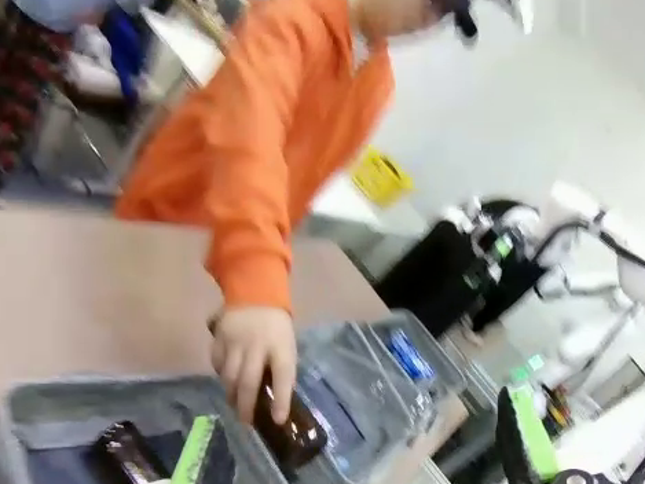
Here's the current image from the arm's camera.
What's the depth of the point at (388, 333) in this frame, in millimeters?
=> 1150 mm
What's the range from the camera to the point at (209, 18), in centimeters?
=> 278 cm
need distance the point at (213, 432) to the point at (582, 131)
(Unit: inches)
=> 141 in
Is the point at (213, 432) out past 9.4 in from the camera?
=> no
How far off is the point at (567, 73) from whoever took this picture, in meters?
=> 3.16 m
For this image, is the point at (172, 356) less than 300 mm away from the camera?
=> no
